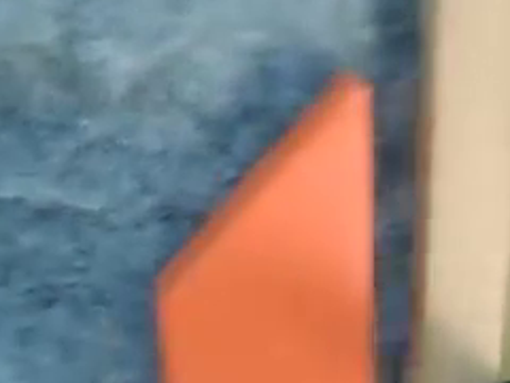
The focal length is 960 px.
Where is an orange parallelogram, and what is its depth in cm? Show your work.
Pixel: (266, 298)
Edge pixels: (160, 353), (373, 351)
Size in pixels = √((373 − 160)² + (353 − 351)²) = 213 px
Actual size ≈ 2.7 cm
Distance = focal length × actual size ÷ size in pixels = 960 × 2.7 ÷ 213 = 12.2 cm
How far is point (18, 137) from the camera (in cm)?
11.2
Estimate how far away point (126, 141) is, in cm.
11.3
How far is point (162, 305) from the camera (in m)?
0.116
